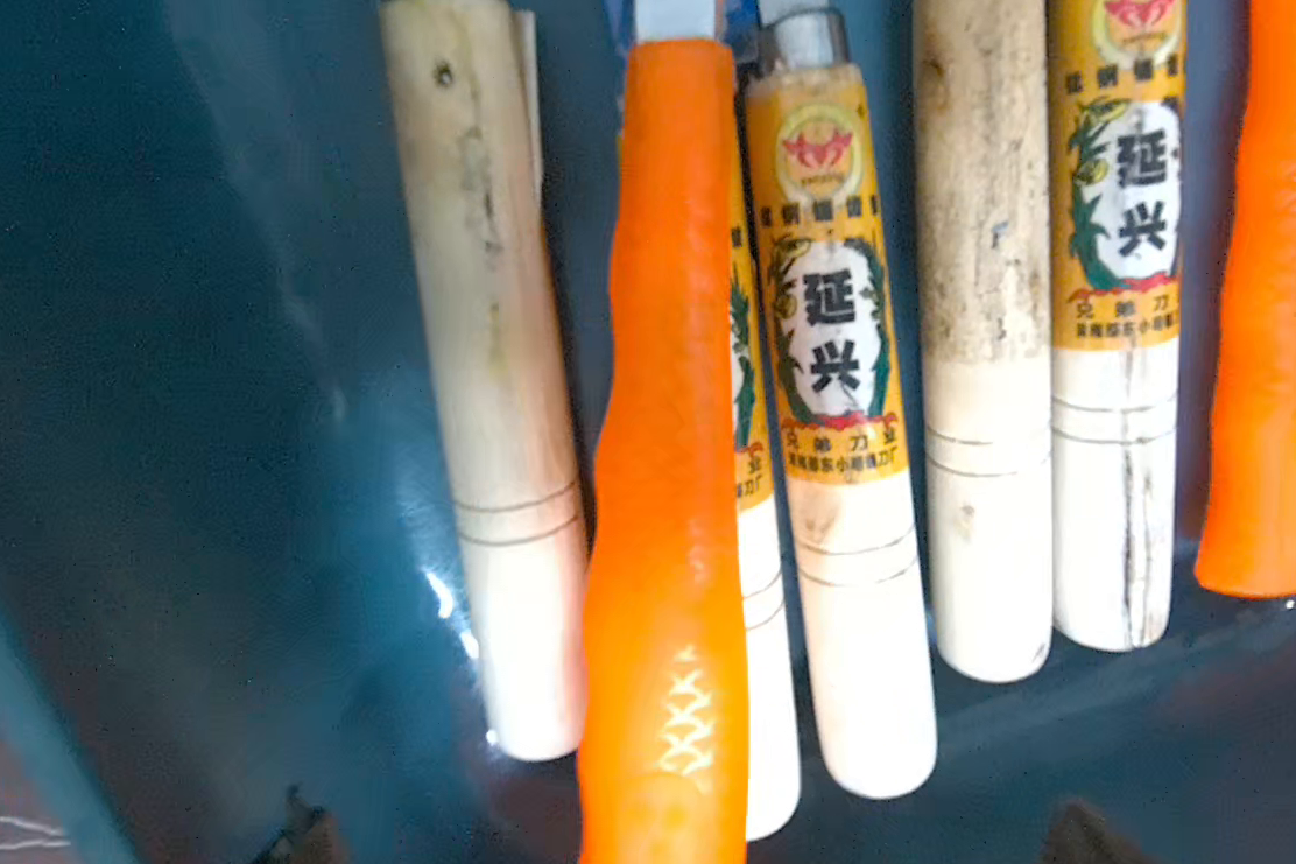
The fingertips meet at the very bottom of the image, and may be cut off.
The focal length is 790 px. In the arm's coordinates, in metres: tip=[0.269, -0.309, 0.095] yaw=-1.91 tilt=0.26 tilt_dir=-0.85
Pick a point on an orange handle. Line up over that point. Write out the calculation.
Orange handle: pixel (1289, 370)
Spot straight below the gripper: (668, 676)
Gap right in the image ~ 0.128 m
Gap up in the image ~ 0.038 m
Image right, in the arm's axes = (cos(yaw), sin(yaw)) = (cos(-1.91), sin(-1.91)) = (-0.333, -0.943)
Image up, in the arm's axes = (-sin(yaw), cos(yaw)) = (0.943, -0.333)
Move = gap right * image right + gap up * image up = 0.128 * (-0.333, -0.943) + 0.038 * (0.943, -0.333) = (-0.007, -0.133) m
New position = tip + move = (0.269, -0.309) + (-0.007, -0.133) = (0.262, -0.442) m
Distance to move = sqrt((-0.007)**2 + (-0.133)**2) = 0.133 m
Already lined up (within 0.02 m)? 0.133 >= 0.02, so no
